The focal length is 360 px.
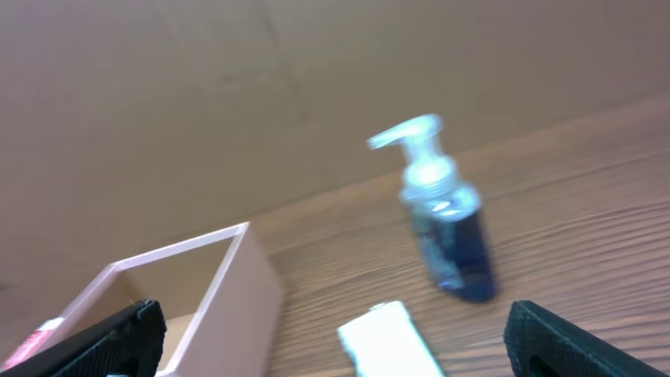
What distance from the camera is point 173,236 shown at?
0.732m

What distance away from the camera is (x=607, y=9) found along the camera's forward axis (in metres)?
0.489

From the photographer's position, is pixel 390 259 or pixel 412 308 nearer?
pixel 412 308

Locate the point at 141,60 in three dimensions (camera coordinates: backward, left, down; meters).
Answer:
(-0.572, 0.311, -0.206)

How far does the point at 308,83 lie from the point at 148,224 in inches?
17.26

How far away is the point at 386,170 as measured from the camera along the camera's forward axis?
0.629 metres

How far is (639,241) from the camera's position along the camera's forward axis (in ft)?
1.032

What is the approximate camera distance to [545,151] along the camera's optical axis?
1.655 ft

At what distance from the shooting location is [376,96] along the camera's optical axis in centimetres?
57.0

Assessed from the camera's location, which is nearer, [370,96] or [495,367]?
[495,367]

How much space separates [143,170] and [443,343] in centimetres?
60.2

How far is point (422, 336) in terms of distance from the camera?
30.9cm

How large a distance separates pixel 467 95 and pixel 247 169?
15.32 inches

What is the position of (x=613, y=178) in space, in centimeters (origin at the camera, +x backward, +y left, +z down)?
(-40.0, -30.9, -1.1)

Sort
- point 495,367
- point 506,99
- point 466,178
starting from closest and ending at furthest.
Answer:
point 495,367, point 466,178, point 506,99

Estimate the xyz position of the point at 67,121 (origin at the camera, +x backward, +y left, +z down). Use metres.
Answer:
(-0.631, 0.478, -0.119)

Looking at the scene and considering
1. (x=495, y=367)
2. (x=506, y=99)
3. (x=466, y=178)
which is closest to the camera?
(x=495, y=367)

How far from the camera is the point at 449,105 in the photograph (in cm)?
56.7

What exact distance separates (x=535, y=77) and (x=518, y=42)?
5.9 centimetres

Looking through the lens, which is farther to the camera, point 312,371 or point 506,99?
point 506,99

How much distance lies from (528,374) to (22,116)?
2.741ft

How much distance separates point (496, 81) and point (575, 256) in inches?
12.32

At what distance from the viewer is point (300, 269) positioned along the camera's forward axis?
0.466 metres
